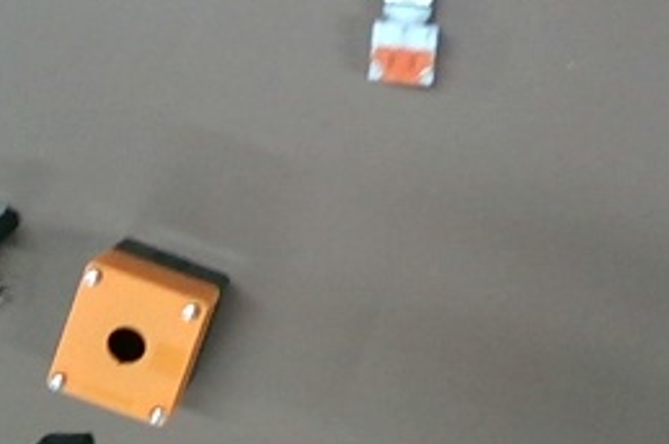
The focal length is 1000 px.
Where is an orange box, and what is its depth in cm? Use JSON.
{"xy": [140, 318], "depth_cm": 55.9}
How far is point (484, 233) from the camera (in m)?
0.62
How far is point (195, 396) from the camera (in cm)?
62.9
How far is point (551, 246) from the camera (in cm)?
62.2
